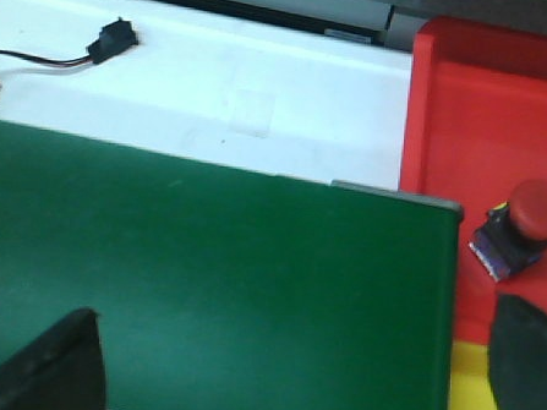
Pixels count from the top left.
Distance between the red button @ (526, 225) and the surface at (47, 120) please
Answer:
approximately 13.0 inches
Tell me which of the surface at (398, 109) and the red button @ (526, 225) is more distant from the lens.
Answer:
the surface at (398, 109)
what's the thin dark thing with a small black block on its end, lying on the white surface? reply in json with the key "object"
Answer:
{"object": "cable with a black connector"}
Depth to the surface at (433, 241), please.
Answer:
approximately 13.3 inches
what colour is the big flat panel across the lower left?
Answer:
dark green
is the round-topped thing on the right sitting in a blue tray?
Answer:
no, the tray is red
